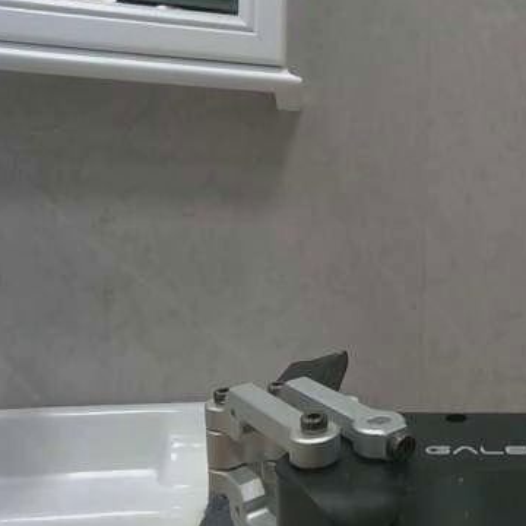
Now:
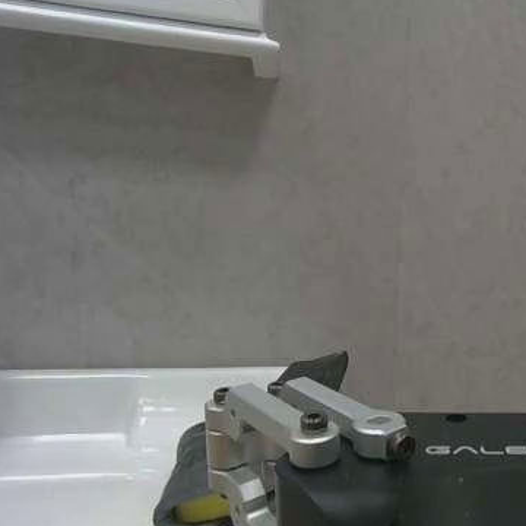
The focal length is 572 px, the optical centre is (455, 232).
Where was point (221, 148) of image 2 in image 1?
[245, 181]
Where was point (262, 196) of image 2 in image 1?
[286, 228]
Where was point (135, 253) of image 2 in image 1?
[163, 288]
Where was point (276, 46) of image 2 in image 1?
[299, 80]
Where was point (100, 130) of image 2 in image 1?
[128, 168]
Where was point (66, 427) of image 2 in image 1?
[99, 464]
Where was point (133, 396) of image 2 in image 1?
[164, 432]
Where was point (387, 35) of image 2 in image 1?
[407, 64]
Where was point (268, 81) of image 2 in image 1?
[291, 113]
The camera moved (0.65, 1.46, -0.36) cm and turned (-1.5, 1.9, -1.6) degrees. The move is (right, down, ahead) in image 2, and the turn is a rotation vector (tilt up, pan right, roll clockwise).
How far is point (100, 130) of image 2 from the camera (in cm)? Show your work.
In image 1: (128, 168)
Lens distortion: small
With the camera's turn undone = (128, 168) rotated by (1.5, -1.9, 1.6) degrees = (103, 142)
Shift in y = 142 - 130 = 12 px
Pixels from centre = 142 - 232 = -90 px
Depth = (focal length * move down - pixels from centre * move ahead) / shift = (572 * 1.46 - (-90) * (-0.36)) / 12 = (835.12 - 32.4) / 12 = 802.72 / 12 = 66.9 cm
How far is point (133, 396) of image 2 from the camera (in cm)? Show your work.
In image 1: (164, 432)
Lens distortion: small
With the camera's turn undone = (164, 432) rotated by (1.5, -1.9, 1.6) degrees = (137, 410)
Shift in y = 410 - 396 = 14 px
Pixels from centre = 410 - 232 = 178 px
Depth = (focal length * move down - pixels from centre * move ahead) / shift = (572 * 1.46 - 178 * (-0.36)) / 14 = (835.12 - (-64.08)) / 14 = 899.2 / 14 = 64.2 cm
